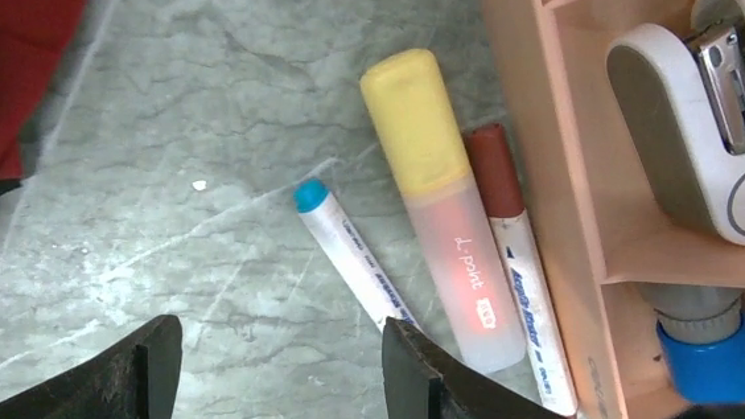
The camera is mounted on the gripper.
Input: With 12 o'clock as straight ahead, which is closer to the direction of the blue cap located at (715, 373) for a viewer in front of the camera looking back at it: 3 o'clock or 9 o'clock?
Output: 9 o'clock
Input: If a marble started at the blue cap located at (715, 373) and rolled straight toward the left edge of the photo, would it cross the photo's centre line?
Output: Yes
